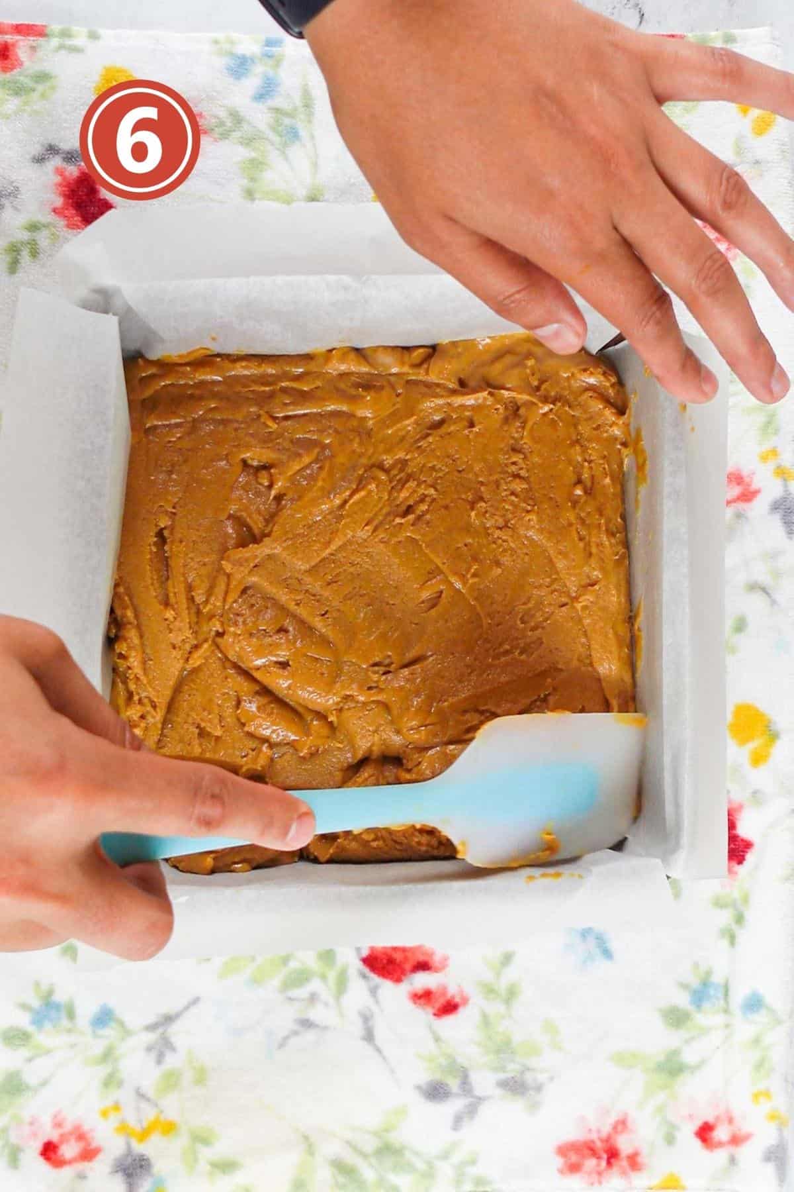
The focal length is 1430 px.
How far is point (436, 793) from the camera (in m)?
0.535
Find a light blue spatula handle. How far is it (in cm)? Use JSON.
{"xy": [413, 808], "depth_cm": 53.5}
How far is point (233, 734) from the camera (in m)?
0.556
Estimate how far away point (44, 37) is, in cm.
60.0
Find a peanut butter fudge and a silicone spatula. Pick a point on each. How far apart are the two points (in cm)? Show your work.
Peanut butter fudge: at (367, 564), depth ≈ 56.4 cm
Silicone spatula: at (484, 798), depth ≈ 53.7 cm
Offset across the image ≈ 9.9 cm
Depth offset = 56.4 − 53.7 = 2.7 cm
Total distance = √(offset across the image² + depth offset²) = √(9.9² + 2.7²) = 10.3 cm
